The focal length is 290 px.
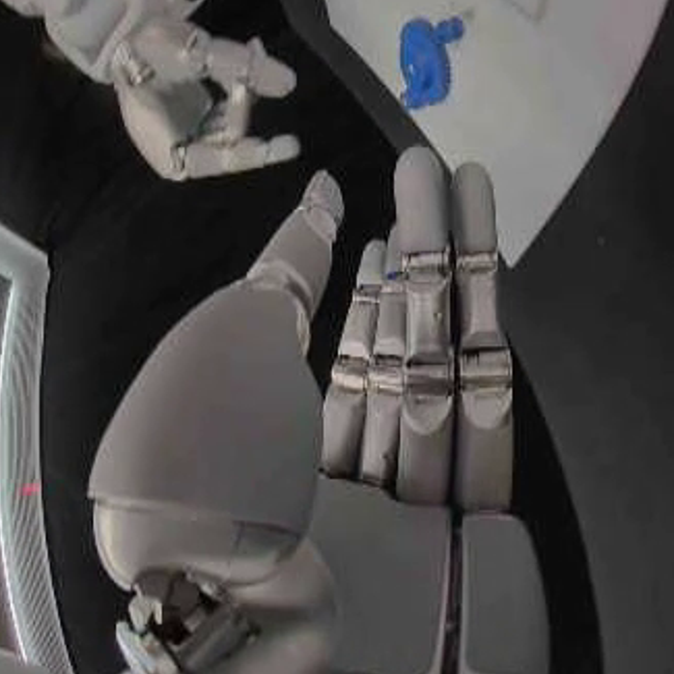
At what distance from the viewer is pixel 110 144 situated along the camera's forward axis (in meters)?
0.88

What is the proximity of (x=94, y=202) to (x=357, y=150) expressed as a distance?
1.30 meters

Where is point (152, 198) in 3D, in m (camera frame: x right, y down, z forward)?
(-0.677, -0.414, 0.845)

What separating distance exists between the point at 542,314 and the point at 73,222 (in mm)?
1865

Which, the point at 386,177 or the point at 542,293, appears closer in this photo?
the point at 542,293

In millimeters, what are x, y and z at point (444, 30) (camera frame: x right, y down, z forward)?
(79, -161, 139)

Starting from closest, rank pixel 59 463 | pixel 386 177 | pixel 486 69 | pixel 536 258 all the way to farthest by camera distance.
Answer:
pixel 486 69, pixel 536 258, pixel 386 177, pixel 59 463

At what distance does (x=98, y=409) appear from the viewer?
0.79 meters

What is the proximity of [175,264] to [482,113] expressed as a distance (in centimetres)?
85.3

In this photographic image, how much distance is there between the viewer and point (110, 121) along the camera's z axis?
0.81m

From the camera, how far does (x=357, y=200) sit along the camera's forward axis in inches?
24.46

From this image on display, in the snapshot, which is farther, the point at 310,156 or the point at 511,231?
the point at 310,156

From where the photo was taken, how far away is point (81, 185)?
94.2cm

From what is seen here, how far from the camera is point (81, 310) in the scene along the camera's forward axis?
35.35 inches

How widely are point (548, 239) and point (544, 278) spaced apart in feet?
0.10

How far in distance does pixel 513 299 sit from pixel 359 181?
0.49 metres

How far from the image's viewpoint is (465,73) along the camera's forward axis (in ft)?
0.53

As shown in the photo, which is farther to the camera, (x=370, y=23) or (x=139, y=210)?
(x=139, y=210)

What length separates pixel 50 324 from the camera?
98.9cm

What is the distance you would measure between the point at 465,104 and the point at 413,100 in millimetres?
53

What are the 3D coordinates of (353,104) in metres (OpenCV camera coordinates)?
(0.059, -0.505, 0.669)

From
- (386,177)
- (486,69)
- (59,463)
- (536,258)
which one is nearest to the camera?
(486,69)

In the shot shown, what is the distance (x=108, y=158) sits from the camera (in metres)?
0.92
